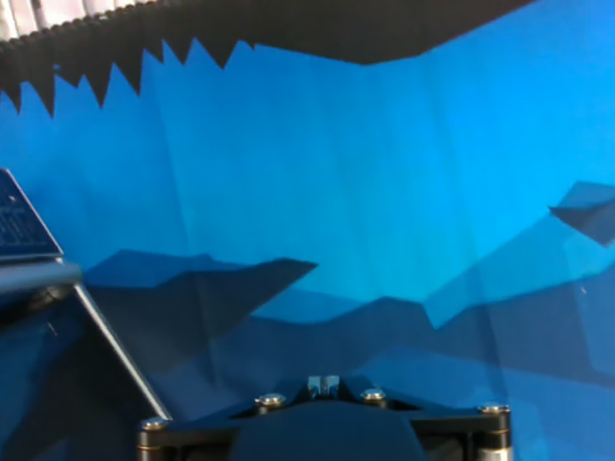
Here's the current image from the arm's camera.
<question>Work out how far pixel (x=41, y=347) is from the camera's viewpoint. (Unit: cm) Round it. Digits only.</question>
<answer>35</answer>
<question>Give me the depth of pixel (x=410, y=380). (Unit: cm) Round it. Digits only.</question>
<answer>43</answer>
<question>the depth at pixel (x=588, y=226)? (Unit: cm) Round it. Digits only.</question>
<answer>43</answer>
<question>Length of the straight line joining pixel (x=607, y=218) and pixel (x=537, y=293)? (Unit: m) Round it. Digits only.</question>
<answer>0.08</answer>
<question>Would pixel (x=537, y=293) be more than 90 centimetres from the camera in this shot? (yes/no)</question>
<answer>No</answer>
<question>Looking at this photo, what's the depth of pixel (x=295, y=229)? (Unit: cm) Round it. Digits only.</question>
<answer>44</answer>
